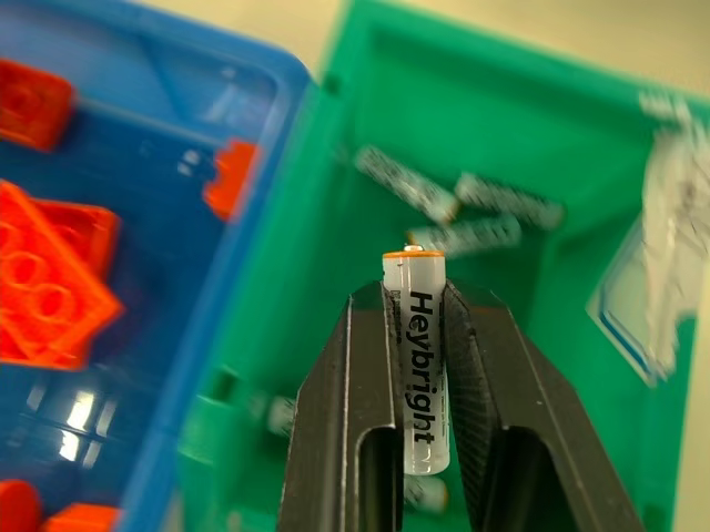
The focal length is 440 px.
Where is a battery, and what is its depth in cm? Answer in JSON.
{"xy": [419, 366], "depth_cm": 9.0}
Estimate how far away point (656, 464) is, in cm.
11.3
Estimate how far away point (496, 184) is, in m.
0.192
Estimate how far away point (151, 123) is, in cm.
18.6
